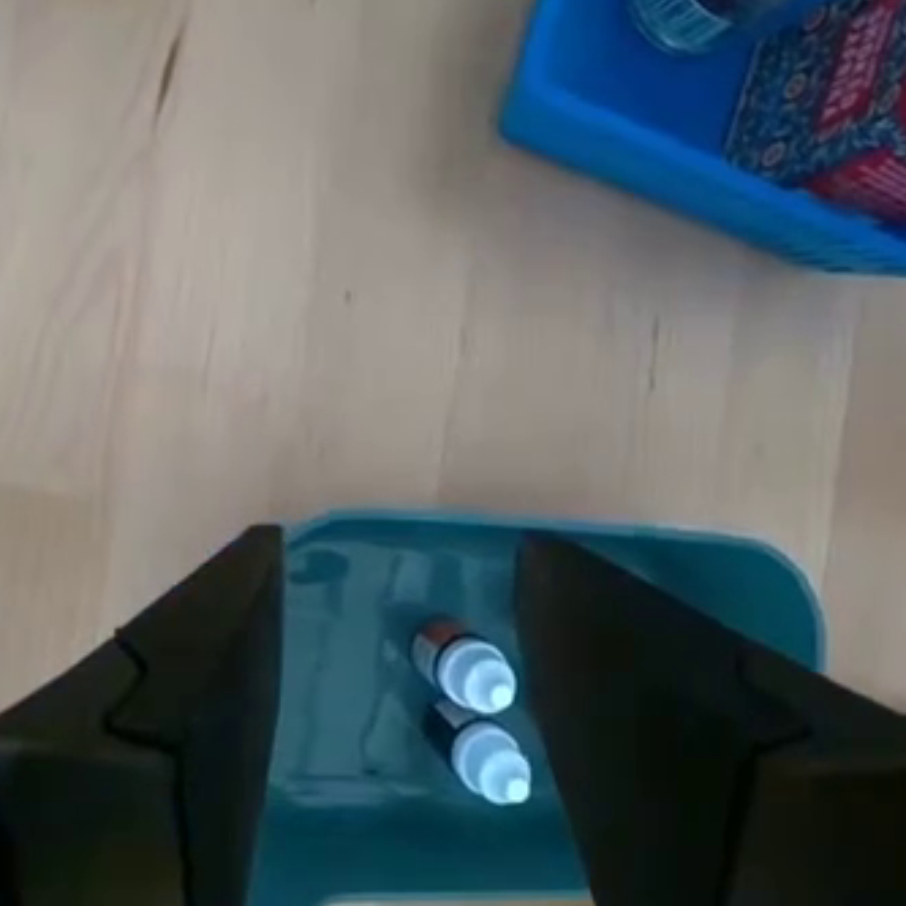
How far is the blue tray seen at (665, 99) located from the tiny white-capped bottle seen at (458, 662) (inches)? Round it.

About 7 inches.

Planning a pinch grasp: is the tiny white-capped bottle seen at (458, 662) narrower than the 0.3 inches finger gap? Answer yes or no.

no

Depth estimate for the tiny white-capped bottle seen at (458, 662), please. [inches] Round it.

About 9 inches.

